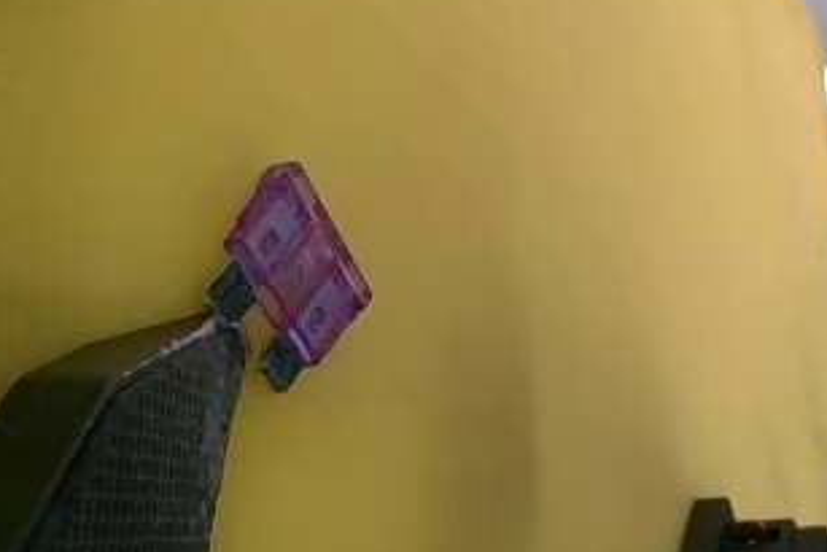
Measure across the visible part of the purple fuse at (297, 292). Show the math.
Physical size ≈ 1.7 cm
Edges: (241, 212), (334, 345)
Apparent size = sqrt((334 - 241)^2 + (345 - 212)^2) = 162 px
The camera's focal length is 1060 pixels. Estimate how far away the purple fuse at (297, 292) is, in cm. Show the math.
Distance = focal length * physical size / apparent size = 1060 * 1.7 / 162 = 11.1 cm
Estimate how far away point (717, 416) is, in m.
0.267
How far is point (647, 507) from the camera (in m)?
0.207
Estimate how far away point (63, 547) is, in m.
0.061
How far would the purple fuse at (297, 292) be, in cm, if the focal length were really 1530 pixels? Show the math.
Distance = focal length * physical size / apparent size = 1530 * 1.7 / 162 = 16.1 cm
